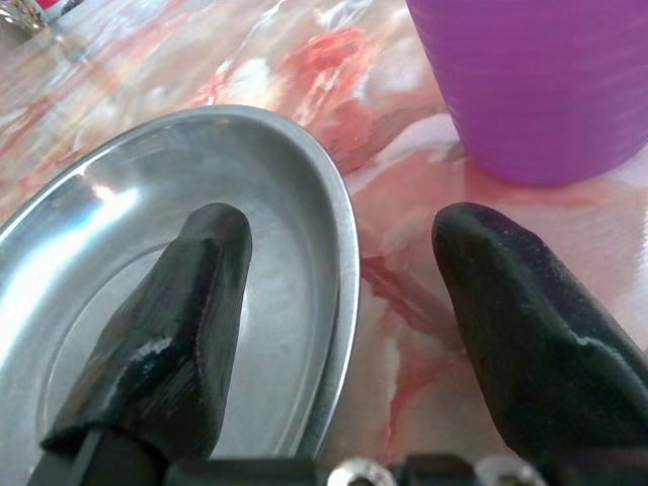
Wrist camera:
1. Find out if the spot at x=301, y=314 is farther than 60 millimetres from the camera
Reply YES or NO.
YES
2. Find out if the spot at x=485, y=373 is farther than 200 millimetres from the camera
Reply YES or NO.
NO
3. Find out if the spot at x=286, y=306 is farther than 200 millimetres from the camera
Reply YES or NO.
NO
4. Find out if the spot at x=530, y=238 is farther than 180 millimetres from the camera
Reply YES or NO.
NO
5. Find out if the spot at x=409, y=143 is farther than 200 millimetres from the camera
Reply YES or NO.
NO
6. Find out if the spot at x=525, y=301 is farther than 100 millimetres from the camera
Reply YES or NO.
NO
